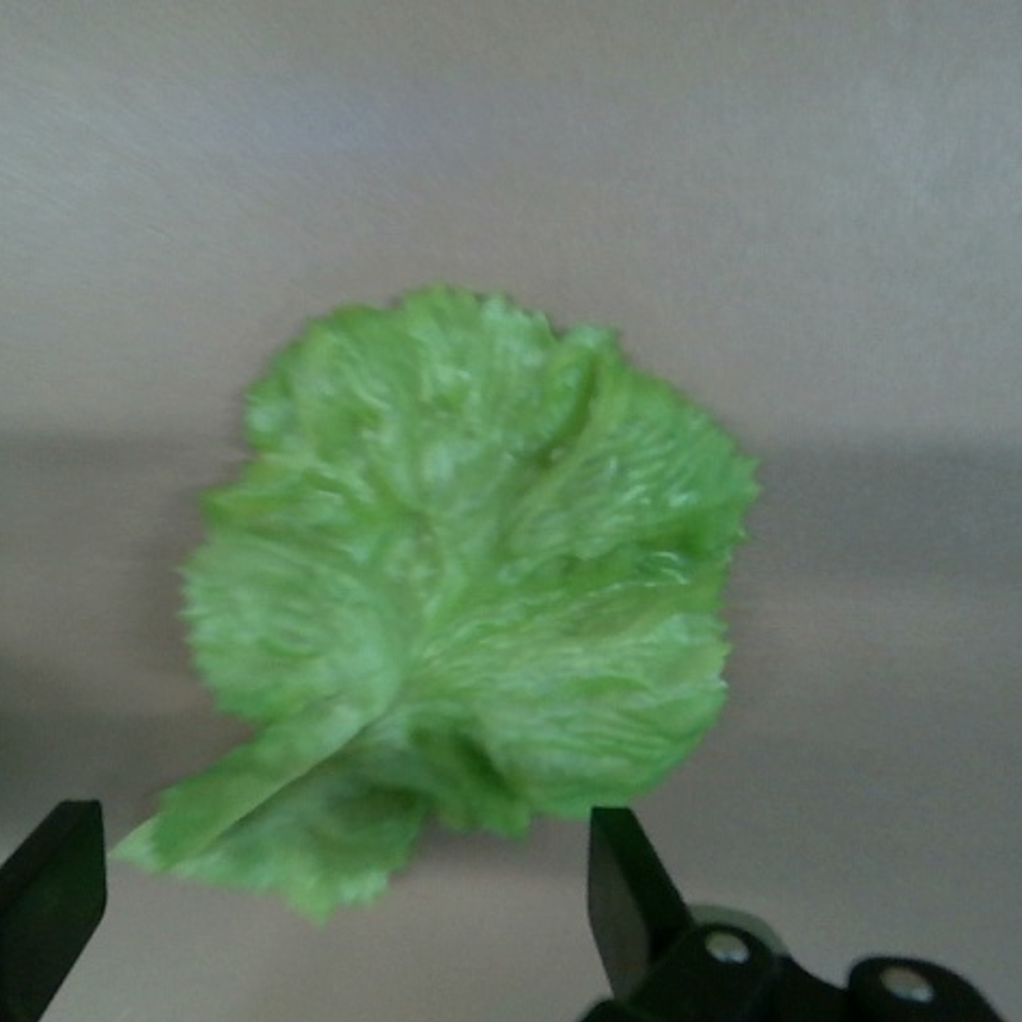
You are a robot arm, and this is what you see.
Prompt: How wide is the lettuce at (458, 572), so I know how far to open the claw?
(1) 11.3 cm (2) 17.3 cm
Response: 1

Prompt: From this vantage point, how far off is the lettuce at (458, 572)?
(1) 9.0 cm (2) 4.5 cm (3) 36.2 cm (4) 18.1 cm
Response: 4

